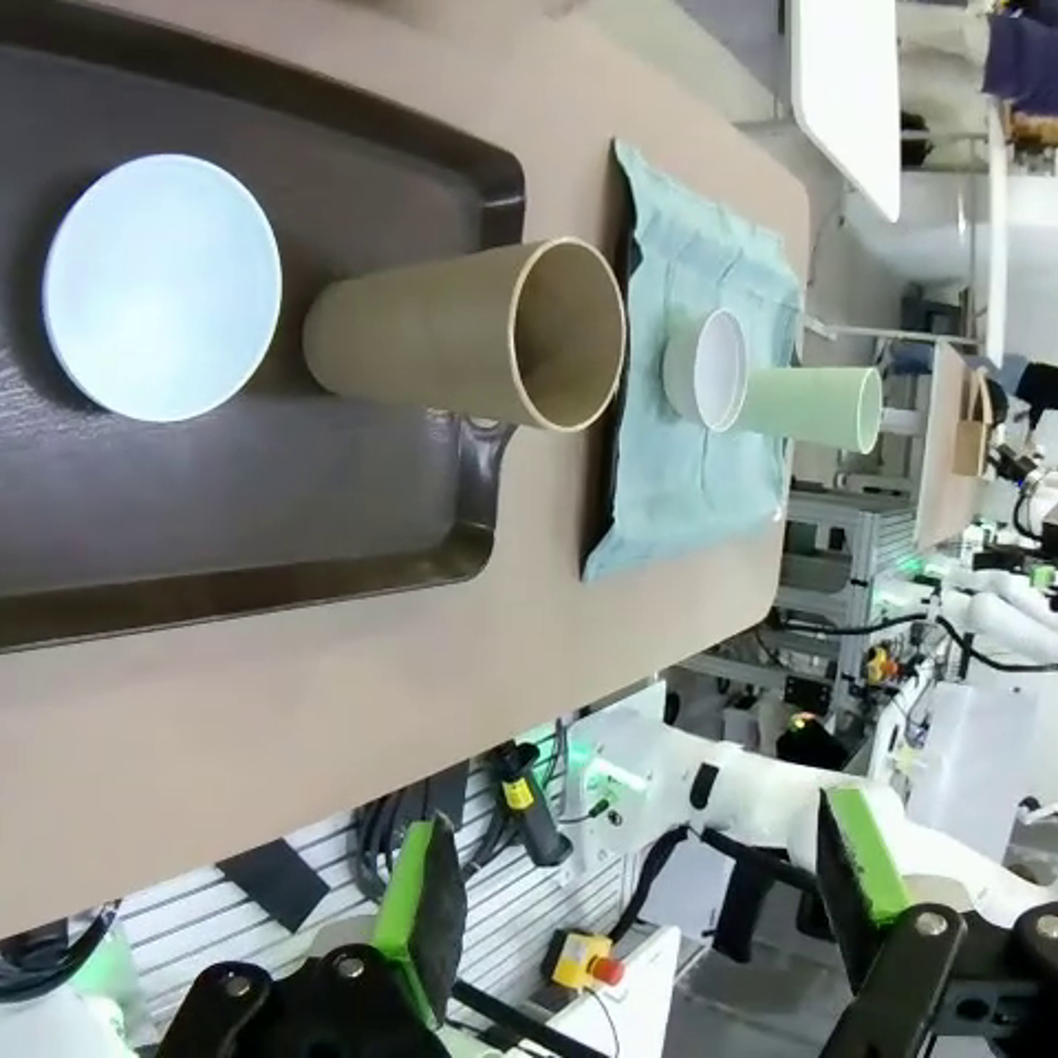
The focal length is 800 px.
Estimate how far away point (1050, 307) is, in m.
4.708
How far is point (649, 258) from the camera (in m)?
0.666
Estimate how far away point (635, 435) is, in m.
0.698
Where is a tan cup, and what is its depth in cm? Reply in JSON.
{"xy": [395, 331], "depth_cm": 35.3}
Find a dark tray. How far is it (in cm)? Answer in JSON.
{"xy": [67, 519], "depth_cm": 31.1}
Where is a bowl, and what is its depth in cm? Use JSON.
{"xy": [164, 258], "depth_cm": 29.7}
